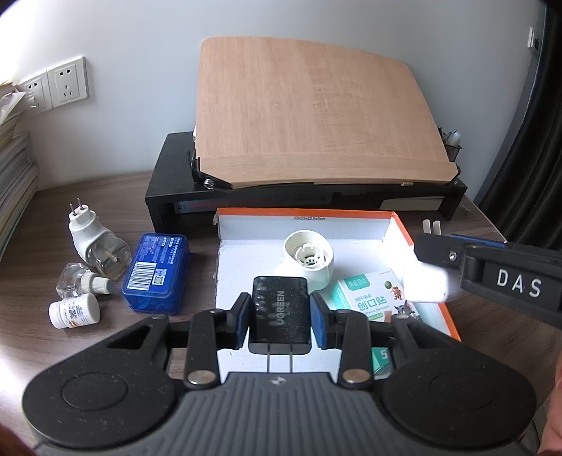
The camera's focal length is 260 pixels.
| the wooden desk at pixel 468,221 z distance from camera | 0.427 meters |
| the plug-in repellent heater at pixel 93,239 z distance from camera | 0.261 meters |
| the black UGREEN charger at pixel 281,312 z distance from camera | 0.138 meters |
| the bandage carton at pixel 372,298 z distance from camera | 0.245 meters |
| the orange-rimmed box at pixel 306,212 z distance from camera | 0.314 meters |
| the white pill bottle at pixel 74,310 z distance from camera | 0.200 meters |
